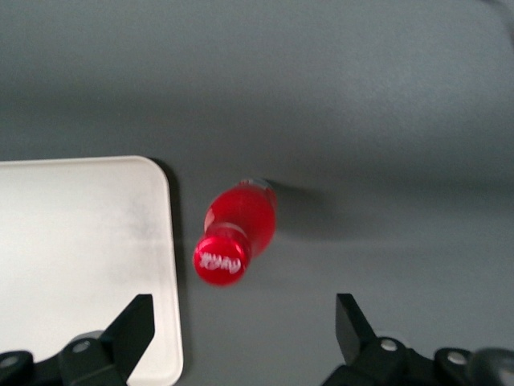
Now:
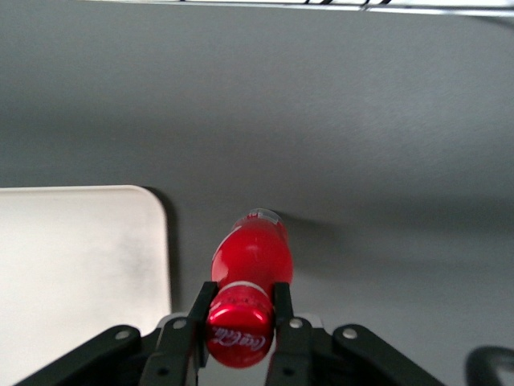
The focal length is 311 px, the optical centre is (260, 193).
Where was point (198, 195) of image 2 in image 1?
[197, 164]
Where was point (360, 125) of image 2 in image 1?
[344, 96]
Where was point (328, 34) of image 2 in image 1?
[314, 11]
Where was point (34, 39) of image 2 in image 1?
[42, 22]
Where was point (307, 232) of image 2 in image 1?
[296, 196]
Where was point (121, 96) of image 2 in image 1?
[124, 75]
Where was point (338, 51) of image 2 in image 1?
[323, 28]
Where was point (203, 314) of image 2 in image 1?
on the gripper
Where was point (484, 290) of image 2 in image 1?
[457, 246]
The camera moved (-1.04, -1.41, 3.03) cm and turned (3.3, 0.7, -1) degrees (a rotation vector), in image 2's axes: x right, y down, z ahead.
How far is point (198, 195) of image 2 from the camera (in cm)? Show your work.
In image 1: (197, 164)
Lens distortion: small
With the camera's turn undone = (197, 164) rotated by (-3.3, -0.7, 1) degrees = (194, 181)
Parallax in y = 181 − 195 = -14 px
Pixels from centre = 181 − 193 = -12 px
Depth = (focal length × move down − pixels from centre × move ahead) / parallax = (311 × (-1.41) − (-12) × 3.03) / (-14) = (-438.51 − (-36.36)) / (-14) = -402.15 / (-14) = 28.7 cm
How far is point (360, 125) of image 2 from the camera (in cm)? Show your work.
In image 1: (344, 96)
Lens distortion: small
With the camera's turn undone = (344, 96) rotated by (-3.3, -0.7, 1) degrees = (340, 117)
Parallax in x = 340 − 360 = -20 px
Pixels from centre = 340 − 260 = 80 px
Depth = (focal length × move right − pixels from centre × move ahead) / parallax = (311 × (-1.04) − 80 × 3.03) / (-20) = (-323.44 − 242.4) / (-20) = -565.84 / (-20) = 28.3 cm
